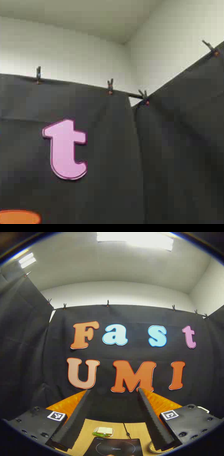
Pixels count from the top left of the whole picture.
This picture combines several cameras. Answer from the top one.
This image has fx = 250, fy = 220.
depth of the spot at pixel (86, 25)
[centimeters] 225.5 centimeters
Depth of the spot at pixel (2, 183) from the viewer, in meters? 0.637 meters
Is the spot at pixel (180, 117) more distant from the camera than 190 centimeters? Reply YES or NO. NO
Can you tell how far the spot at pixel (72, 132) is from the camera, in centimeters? 86.5 centimeters
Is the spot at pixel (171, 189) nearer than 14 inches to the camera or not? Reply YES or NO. NO
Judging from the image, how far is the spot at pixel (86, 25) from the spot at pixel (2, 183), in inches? 79.1 inches
